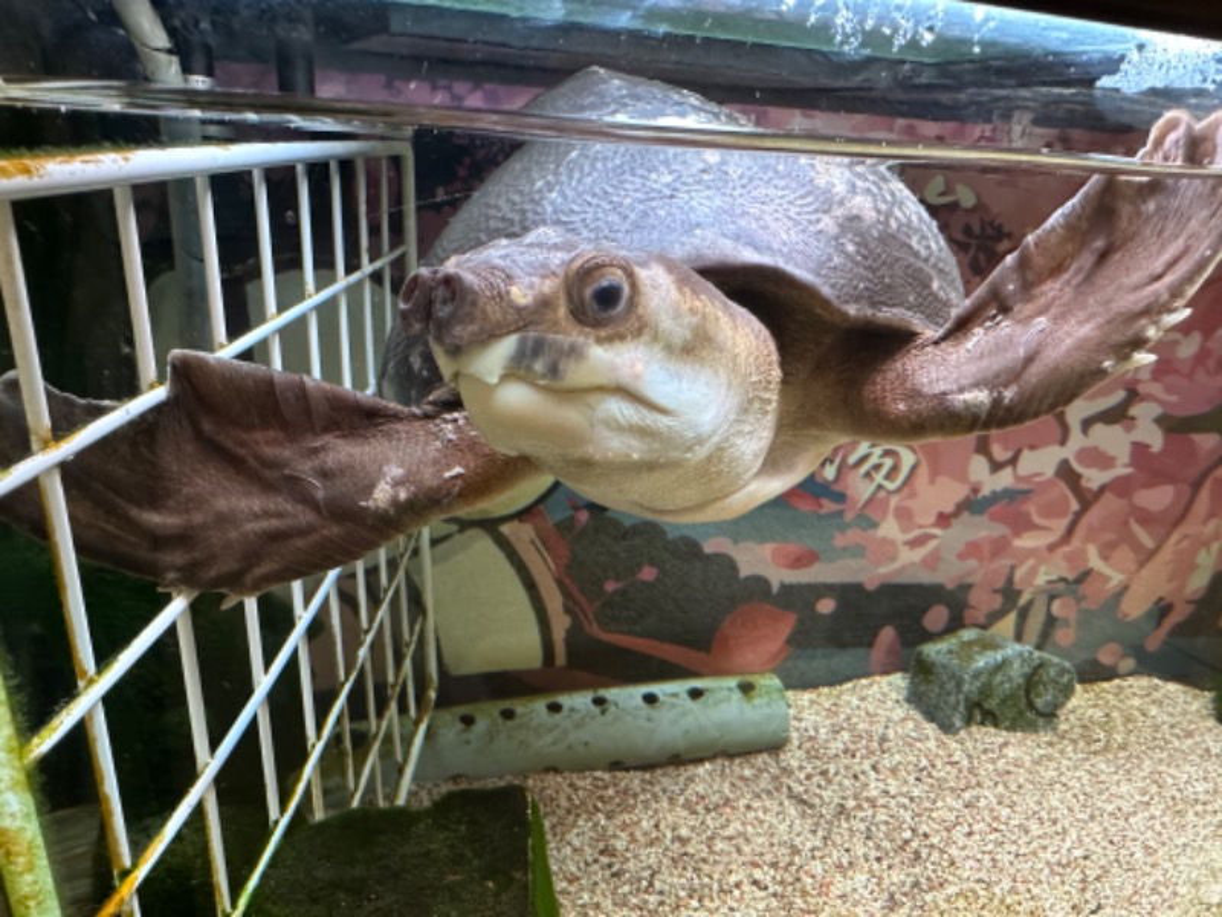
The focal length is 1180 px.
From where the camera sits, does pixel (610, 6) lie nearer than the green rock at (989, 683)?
Yes.

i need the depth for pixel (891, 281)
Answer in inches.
21.1 in.

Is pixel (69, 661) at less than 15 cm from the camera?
No.

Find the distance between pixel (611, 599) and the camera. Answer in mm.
861 mm.

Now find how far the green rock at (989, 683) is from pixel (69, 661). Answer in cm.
67.0 cm.

